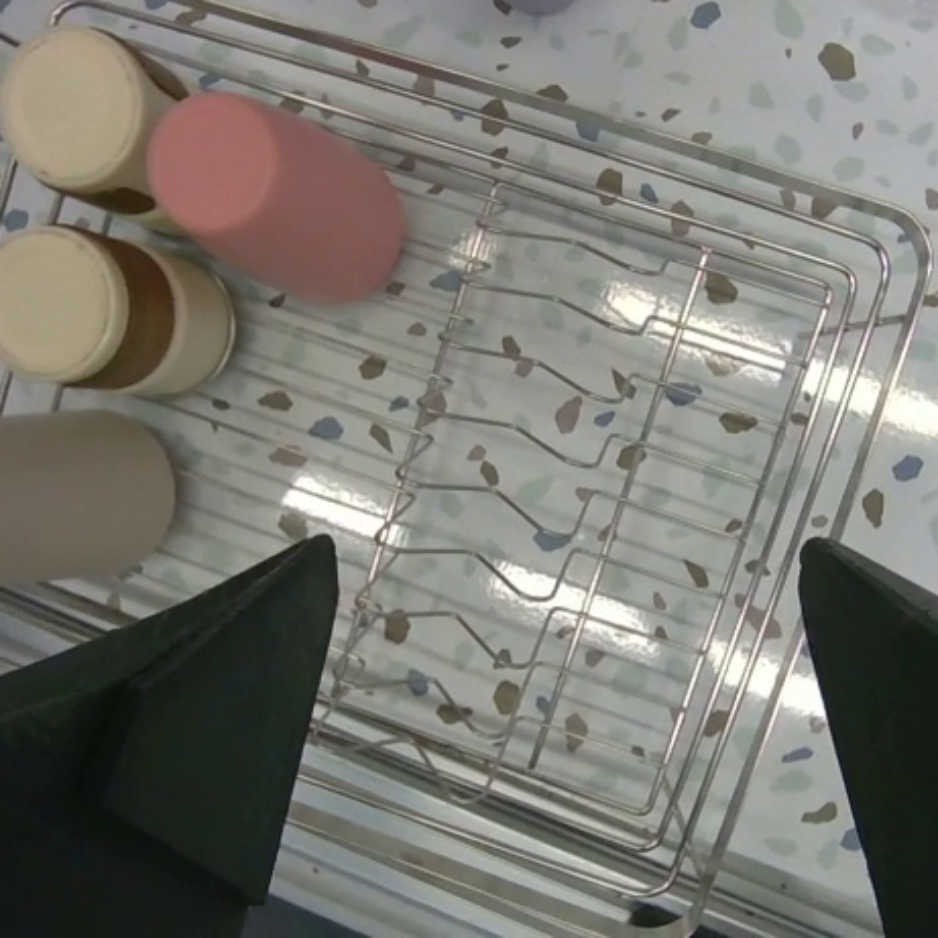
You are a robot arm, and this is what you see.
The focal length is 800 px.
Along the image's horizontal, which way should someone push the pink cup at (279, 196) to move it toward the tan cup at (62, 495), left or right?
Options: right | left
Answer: left
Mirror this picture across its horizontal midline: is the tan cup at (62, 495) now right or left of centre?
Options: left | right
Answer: left
